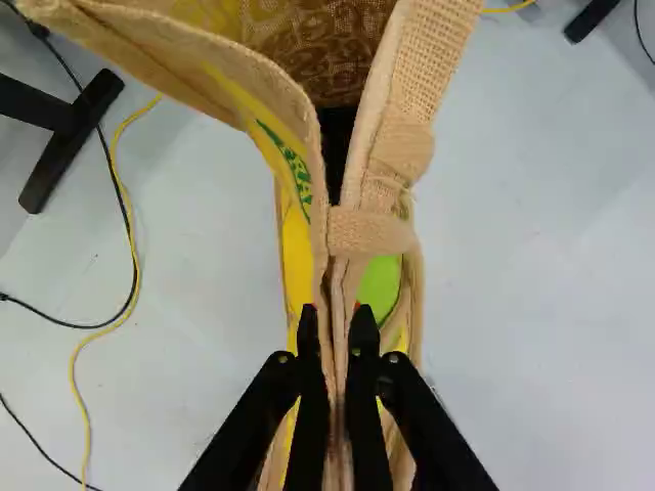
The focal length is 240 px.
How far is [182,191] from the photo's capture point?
2.795 feet

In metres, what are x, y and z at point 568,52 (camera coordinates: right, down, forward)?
(0.767, -0.670, 0.770)

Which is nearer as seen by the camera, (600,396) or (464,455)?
(464,455)

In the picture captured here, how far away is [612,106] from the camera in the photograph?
2.570ft

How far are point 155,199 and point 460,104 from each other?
1092 millimetres

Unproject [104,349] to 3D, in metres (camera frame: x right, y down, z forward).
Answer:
(-0.900, 0.367, 0.925)

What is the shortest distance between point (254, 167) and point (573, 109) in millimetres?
1090

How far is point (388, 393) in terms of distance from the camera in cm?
12.1

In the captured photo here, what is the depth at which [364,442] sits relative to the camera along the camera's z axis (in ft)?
0.289

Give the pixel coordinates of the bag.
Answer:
[298, 240]

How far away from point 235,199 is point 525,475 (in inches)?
60.46

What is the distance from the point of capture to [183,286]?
89.1 centimetres

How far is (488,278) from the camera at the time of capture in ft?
2.831

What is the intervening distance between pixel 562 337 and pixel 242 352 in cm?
118.0

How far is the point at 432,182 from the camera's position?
2.723ft

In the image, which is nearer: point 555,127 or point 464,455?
point 464,455

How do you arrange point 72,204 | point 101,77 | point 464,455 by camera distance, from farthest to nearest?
point 72,204, point 101,77, point 464,455

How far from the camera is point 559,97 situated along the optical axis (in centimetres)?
78.7
